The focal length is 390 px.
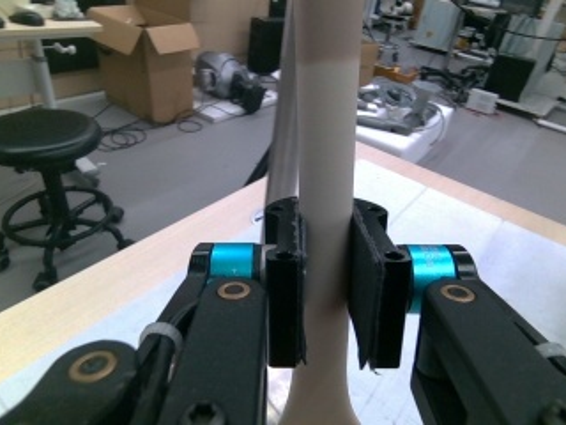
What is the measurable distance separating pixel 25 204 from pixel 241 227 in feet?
3.684

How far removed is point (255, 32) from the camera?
3.074m

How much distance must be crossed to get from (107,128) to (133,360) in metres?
2.342

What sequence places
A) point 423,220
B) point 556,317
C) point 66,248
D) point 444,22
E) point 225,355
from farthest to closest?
point 444,22 > point 66,248 > point 423,220 > point 556,317 > point 225,355

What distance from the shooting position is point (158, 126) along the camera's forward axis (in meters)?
2.242

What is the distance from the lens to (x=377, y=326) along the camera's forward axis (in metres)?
0.078

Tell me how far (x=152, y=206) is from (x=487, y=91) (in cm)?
305.8

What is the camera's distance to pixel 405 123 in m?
2.079

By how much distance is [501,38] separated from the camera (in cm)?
345.5

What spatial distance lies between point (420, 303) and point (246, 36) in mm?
3506

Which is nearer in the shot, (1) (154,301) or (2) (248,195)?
(1) (154,301)

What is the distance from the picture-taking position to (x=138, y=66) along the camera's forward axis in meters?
2.071

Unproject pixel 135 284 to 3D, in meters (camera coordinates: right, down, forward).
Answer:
(-0.156, 0.076, 0.406)

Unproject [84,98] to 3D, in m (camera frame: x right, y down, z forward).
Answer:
(-1.274, -0.731, 2.453)

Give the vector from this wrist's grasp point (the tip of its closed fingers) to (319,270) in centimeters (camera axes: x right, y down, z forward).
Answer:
(-0.1, 0.7, -2.0)

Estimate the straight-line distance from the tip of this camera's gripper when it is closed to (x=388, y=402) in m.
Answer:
0.273

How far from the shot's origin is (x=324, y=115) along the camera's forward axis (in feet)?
0.275

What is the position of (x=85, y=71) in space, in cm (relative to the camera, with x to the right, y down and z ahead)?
(-124.6, -88.9, 241.8)

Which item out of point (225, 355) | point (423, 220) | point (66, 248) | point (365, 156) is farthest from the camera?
point (66, 248)

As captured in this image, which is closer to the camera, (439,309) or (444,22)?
(439,309)

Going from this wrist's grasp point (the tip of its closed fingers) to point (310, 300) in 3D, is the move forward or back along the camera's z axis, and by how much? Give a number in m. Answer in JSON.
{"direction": "back", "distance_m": 0.020}

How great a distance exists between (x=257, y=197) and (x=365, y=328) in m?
0.500

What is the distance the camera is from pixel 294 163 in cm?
21.8

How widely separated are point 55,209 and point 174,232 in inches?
35.79

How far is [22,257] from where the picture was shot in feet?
4.194

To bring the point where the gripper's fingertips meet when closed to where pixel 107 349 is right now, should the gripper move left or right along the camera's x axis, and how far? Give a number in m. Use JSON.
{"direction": "left", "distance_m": 0.036}

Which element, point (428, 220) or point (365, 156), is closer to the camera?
point (428, 220)
